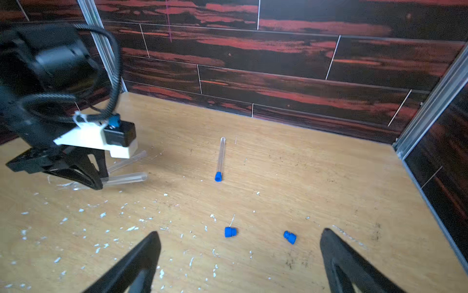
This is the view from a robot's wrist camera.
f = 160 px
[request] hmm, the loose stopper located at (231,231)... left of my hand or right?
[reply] left
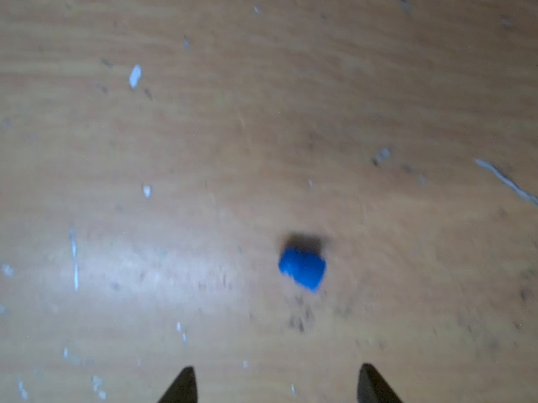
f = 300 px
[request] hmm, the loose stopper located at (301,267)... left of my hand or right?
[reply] right
